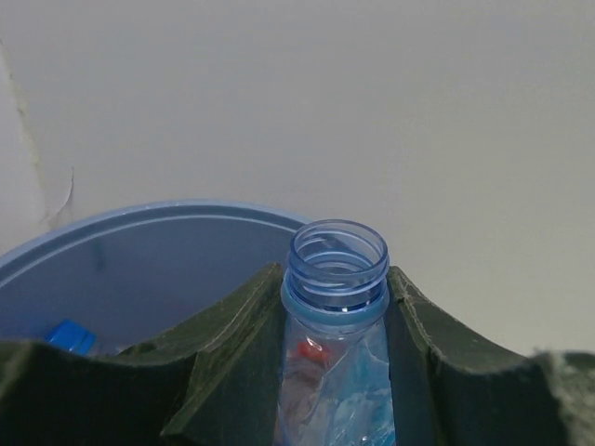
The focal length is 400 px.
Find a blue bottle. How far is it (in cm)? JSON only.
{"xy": [334, 395], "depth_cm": 14.0}
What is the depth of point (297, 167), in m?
0.325
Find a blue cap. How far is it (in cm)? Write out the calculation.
Pixel: (69, 336)
Edge pixels: (54, 329), (91, 347)
Size in the image = sqrt((91 - 54)**2 + (347 - 329)**2) = 41 px
Actual size ~ 2.2 cm
Distance from the camera = focal length * actual size / size in the image = 400 * 2.2 / 41 = 21.5 cm
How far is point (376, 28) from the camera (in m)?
0.252
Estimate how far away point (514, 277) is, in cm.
36.5
